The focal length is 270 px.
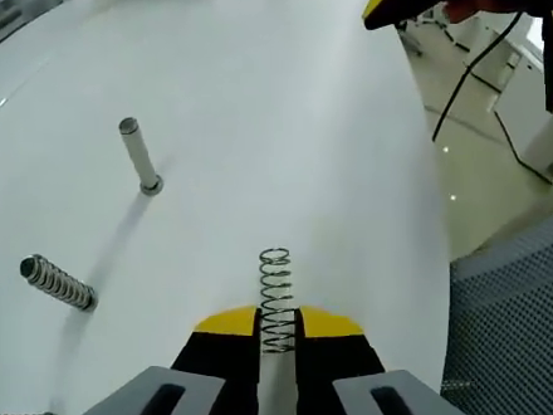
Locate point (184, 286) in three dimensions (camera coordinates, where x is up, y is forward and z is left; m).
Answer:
(-0.045, 0.141, 0.053)

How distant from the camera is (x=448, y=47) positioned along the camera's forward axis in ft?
9.26

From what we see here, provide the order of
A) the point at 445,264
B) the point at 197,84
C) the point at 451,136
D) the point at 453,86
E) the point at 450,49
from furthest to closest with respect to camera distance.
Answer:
1. the point at 450,49
2. the point at 453,86
3. the point at 451,136
4. the point at 197,84
5. the point at 445,264

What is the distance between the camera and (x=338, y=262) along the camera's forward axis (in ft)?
0.53

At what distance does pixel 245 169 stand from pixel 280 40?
0.24 metres

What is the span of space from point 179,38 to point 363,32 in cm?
32.5

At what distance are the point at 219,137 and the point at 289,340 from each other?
0.511 ft

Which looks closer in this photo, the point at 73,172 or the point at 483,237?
the point at 73,172

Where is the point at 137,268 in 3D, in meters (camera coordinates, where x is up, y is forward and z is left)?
(-0.038, 0.142, 0.083)

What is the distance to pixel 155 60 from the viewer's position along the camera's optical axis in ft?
0.87

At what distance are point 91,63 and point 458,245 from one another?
151.6 cm

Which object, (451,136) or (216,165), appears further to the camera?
(451,136)

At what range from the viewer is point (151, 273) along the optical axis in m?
0.14

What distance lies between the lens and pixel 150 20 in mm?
347

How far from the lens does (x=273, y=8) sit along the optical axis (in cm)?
41.0

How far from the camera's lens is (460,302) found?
150mm

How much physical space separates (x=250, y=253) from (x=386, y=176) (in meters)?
0.12

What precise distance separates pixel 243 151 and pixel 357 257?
0.371ft

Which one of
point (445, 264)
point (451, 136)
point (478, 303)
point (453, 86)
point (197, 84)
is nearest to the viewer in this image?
point (478, 303)

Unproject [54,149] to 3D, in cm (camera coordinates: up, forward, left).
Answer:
(4.9, 18.0, 20.8)

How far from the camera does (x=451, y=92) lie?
6.351ft

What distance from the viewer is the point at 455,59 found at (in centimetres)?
256.2

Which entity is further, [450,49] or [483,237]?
[450,49]
